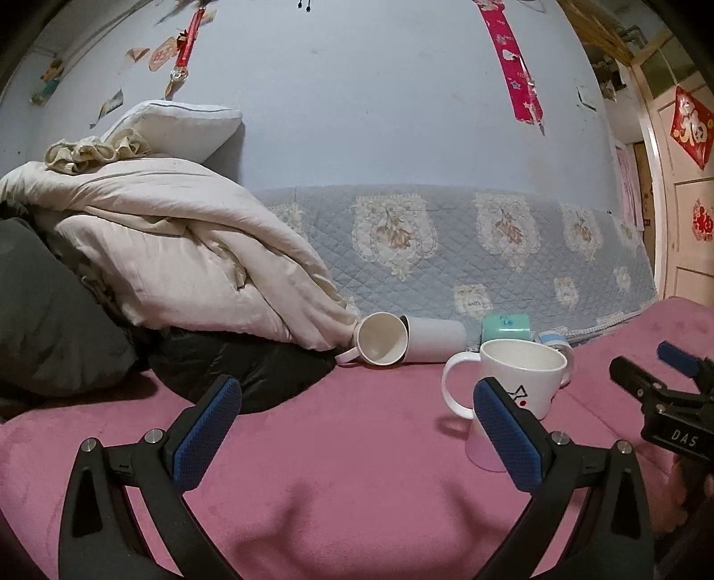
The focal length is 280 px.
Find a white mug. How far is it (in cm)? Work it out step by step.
Pixel: (380, 339)
Edge pixels: (371, 364), (373, 313)
Apparent span = √((373 - 371)² + (364 - 313)²) = 51 px
True span ≈ 7.9 cm
Depth = focal length · true span / apparent span = 280 · 7.9 / 51 = 43.4 cm
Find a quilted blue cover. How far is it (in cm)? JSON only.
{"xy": [464, 254], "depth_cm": 58.8}
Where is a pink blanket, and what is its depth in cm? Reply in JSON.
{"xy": [355, 480], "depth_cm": 18.7}
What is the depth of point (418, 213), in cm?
60.0
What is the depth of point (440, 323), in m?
0.444
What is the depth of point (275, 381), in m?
0.310
